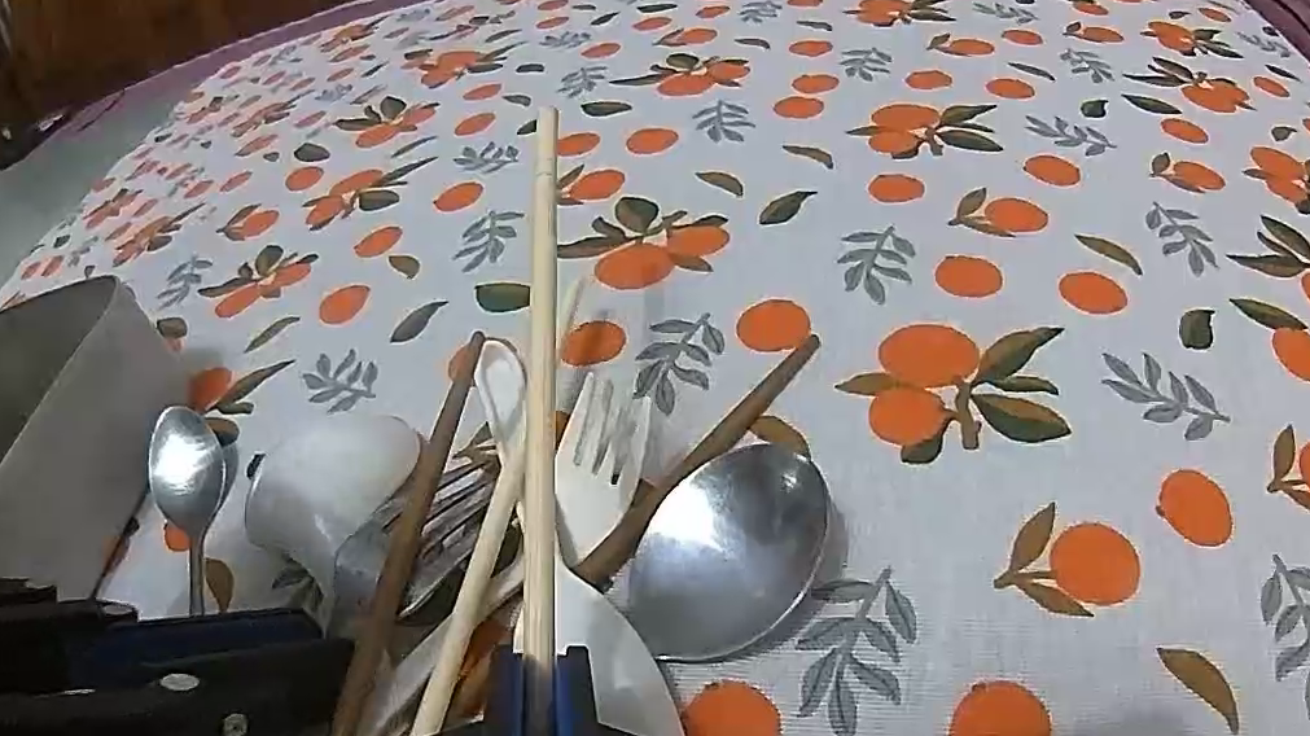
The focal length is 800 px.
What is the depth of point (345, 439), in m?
0.203
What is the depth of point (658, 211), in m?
0.266
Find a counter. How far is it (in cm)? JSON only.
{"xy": [1126, 446], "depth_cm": 15.4}
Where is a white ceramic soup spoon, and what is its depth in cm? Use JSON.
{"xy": [329, 485], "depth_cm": 19.5}
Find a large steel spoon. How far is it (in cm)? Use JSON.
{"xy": [731, 543], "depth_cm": 14.8}
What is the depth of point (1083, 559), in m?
0.142
